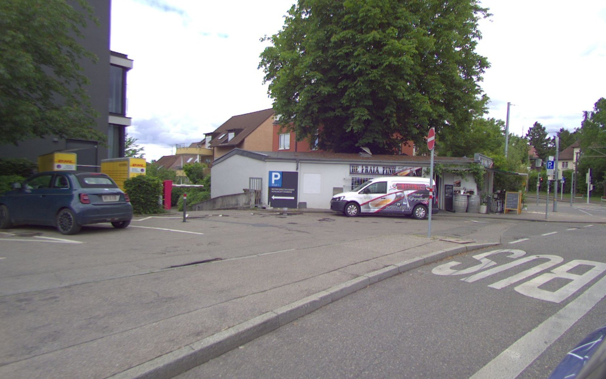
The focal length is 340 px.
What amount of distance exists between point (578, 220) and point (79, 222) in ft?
69.6

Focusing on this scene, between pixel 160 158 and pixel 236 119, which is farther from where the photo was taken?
pixel 160 158

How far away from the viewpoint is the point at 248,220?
12.0 metres

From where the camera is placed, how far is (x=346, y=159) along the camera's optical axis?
56.8ft

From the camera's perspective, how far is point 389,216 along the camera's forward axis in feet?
48.7

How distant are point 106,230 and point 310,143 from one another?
61.4 ft

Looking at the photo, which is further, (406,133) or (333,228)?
(406,133)

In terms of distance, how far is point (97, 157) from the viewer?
17.4 metres

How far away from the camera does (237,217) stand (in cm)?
1300

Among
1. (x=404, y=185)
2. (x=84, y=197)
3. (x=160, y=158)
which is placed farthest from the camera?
(x=160, y=158)

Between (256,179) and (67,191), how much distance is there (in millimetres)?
10193

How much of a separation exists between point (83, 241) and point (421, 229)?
9513 mm

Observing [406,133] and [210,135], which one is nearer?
[406,133]

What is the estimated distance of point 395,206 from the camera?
14714 mm

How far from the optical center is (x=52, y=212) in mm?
8358

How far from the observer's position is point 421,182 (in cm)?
1485

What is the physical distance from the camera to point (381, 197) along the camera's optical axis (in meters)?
14.7

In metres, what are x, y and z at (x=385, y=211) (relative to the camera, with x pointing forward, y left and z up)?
(14.69, -3.57, -0.91)

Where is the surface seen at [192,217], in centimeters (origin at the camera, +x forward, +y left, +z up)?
(1280, 416, -100)

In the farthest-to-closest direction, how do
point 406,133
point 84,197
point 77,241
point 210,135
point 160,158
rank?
1. point 160,158
2. point 210,135
3. point 406,133
4. point 84,197
5. point 77,241

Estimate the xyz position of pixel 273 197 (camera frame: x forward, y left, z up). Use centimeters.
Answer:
(1728, 150, -40)

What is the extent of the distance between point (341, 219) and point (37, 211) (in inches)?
368

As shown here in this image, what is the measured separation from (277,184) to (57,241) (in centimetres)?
1084
